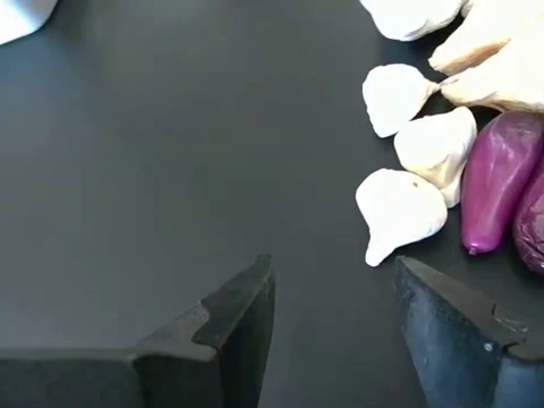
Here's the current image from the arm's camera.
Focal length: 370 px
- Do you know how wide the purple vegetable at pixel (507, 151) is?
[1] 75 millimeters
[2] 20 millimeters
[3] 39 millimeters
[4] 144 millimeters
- 2
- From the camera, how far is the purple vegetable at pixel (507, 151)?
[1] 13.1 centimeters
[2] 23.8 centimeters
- 1
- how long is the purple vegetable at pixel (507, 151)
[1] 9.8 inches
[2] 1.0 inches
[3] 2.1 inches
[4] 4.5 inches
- 3
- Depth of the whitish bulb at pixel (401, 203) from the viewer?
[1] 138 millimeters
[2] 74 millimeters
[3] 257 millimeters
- 1
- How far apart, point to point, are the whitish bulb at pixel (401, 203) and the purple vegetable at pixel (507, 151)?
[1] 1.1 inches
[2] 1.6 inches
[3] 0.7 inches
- 2
